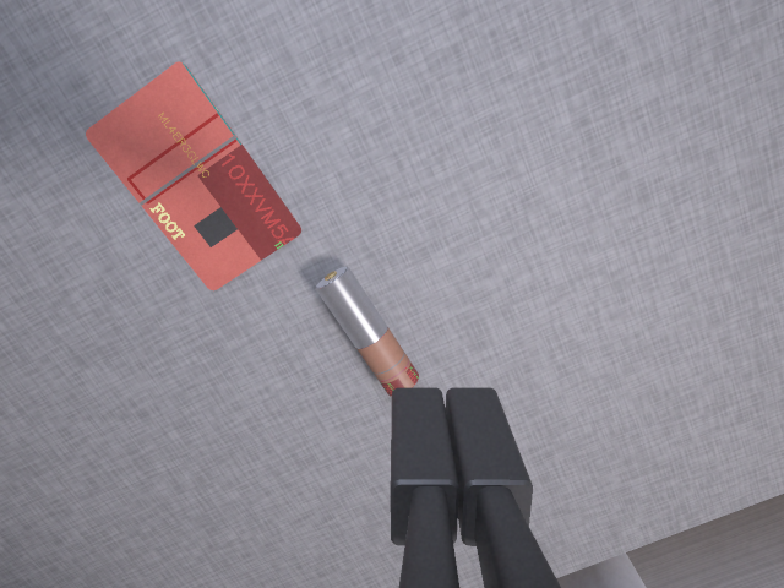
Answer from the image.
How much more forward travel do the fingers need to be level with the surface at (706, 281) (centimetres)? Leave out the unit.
14.2

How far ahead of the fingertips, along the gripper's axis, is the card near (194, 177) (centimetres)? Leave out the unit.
13.2

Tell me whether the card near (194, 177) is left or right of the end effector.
left

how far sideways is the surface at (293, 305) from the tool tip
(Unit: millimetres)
left by 59

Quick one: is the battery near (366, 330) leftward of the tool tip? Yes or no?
yes

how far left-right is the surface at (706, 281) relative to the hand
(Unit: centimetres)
right by 14.2

